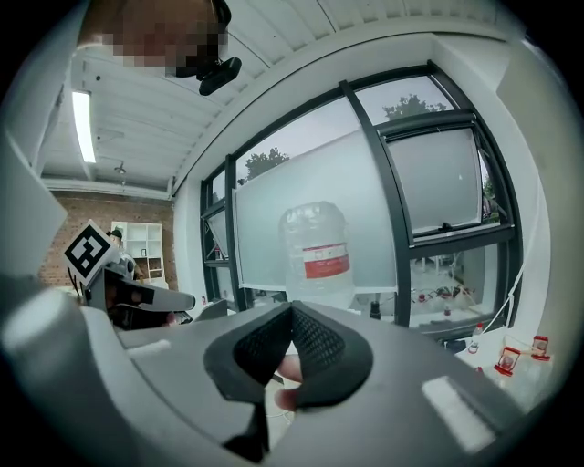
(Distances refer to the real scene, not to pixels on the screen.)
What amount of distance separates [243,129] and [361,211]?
161.4cm

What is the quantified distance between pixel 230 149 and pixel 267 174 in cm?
86.2

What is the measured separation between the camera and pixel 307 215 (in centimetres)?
44.5

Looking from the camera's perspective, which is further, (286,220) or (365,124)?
(365,124)

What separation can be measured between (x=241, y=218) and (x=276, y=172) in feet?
2.299

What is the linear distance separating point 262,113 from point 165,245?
3.050 metres

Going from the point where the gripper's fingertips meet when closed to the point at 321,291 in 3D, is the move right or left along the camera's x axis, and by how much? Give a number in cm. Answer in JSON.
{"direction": "right", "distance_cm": 10.4}

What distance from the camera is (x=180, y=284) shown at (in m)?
2.277

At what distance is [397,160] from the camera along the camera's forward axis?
2.465 feet

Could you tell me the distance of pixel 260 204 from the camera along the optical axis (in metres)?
1.432

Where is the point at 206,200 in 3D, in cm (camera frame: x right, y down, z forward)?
(-155.1, -61.5, 226.0)

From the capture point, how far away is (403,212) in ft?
2.245

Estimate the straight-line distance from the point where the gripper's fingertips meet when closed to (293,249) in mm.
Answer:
354

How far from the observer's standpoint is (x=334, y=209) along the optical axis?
45.9cm

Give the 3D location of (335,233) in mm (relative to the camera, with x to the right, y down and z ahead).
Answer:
(142, -2, 429)

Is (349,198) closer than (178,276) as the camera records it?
Yes

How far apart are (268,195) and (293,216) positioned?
98.2cm

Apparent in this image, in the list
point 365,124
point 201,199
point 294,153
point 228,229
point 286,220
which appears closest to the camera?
point 286,220

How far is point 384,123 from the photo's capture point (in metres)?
0.703

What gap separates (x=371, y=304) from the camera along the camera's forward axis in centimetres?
89.5

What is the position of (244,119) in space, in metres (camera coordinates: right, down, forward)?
(-0.527, -1.288, 1.234)

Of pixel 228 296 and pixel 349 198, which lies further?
pixel 228 296

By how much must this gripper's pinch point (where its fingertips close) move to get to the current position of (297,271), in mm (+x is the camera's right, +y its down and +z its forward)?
(30, 72, 338)

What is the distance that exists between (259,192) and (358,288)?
1300mm

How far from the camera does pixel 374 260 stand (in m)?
0.832

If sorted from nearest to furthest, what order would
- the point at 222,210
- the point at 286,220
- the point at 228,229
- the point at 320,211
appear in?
1. the point at 320,211
2. the point at 286,220
3. the point at 228,229
4. the point at 222,210

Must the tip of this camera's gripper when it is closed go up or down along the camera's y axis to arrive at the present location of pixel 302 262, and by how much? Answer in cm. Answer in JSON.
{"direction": "down", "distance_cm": 4.0}
